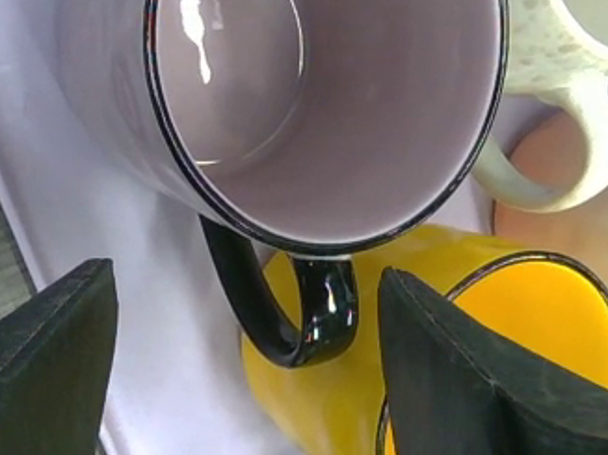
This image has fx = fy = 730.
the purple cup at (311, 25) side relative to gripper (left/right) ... right
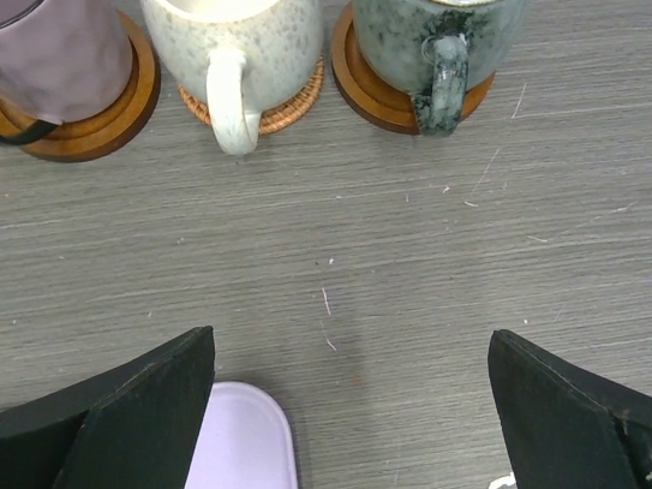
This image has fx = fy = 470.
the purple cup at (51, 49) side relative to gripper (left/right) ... left
